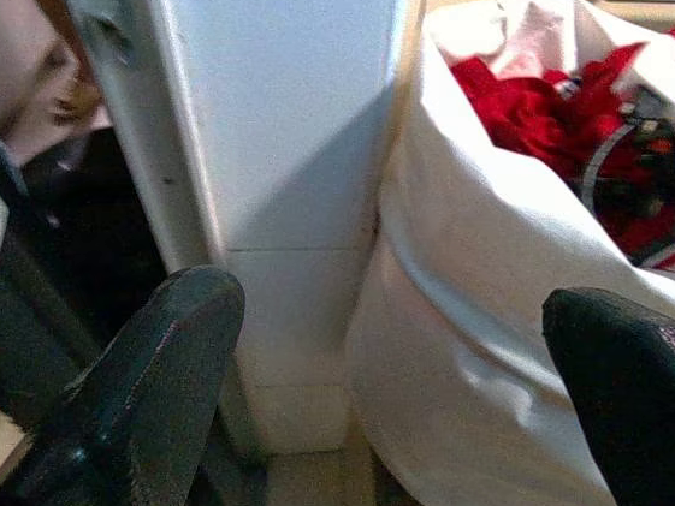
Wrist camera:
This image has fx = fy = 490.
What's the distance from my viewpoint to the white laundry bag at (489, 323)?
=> 27.5 centimetres
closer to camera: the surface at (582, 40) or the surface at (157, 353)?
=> the surface at (157, 353)
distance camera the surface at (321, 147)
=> 34.9 centimetres
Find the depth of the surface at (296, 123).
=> 33.2 centimetres
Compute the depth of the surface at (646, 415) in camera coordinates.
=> 7.0 centimetres
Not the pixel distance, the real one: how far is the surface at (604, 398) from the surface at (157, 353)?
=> 7.2 centimetres
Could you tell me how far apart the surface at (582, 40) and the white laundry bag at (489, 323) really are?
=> 28.2 centimetres
